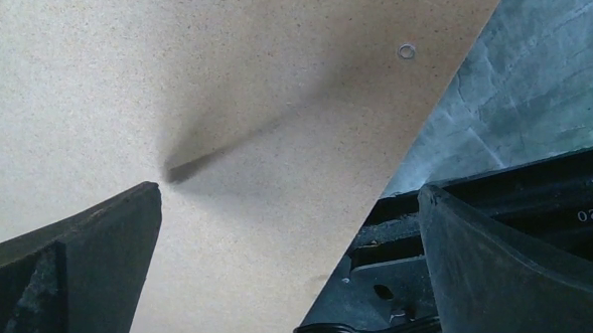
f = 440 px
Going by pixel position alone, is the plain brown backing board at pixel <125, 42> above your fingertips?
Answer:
Yes.
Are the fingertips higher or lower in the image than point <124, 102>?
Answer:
Lower.
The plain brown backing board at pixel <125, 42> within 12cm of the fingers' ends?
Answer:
Yes.
